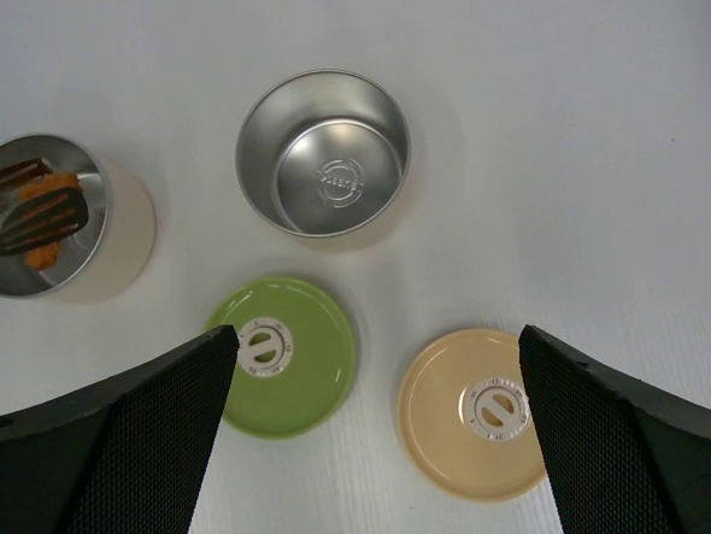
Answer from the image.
- If you listed the objects in the order a Hebrew reader scans a line, which comes first, the green lid near (295,368) or the tan lid near (466,430)?
[a] the tan lid
[b] the green lid
- [a] the tan lid
- Suppose a fan blew on the tan lid near (466,430) from the side that faces the centre of the picture. Which way would it get pushed, right or left?
[a] right
[b] left
- [a] right
